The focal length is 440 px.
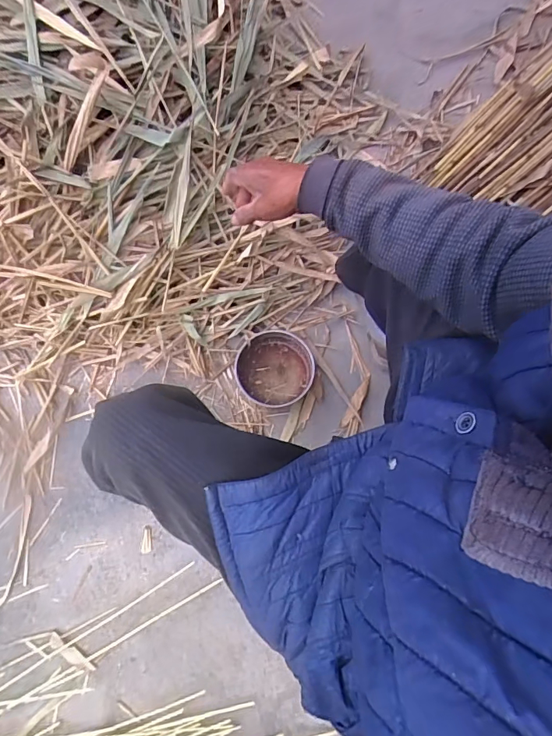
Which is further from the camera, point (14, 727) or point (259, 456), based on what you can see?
point (14, 727)

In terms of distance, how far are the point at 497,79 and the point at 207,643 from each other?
1.401 m

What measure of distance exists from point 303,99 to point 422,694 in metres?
1.133

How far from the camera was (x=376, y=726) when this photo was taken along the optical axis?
0.225 metres

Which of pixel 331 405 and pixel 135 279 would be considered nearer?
pixel 135 279

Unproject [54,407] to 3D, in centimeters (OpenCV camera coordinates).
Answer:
(-47.0, 8.4, 94.5)

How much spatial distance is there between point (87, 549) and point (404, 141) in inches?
44.33

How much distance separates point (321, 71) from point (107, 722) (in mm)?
1425

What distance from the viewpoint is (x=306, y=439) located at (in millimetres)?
938

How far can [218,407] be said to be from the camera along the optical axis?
95.3 cm

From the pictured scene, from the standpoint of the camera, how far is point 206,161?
2.992ft

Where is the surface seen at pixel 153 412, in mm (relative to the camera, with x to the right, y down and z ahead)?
(-131, 47, 473)

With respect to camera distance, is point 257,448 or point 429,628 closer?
point 429,628

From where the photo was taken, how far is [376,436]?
0.492 metres

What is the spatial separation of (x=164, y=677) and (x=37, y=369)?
661mm

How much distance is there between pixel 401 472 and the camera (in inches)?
11.57

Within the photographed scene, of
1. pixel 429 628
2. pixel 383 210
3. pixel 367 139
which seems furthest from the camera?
pixel 367 139

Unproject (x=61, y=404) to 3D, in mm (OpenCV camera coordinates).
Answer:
(-456, 77, 945)

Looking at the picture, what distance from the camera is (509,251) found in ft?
1.370

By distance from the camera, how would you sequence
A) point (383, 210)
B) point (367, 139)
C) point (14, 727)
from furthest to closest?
point (367, 139) → point (14, 727) → point (383, 210)

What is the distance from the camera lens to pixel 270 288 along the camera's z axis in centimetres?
96.4

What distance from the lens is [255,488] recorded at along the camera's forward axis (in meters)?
0.456

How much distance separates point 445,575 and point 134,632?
0.840 metres
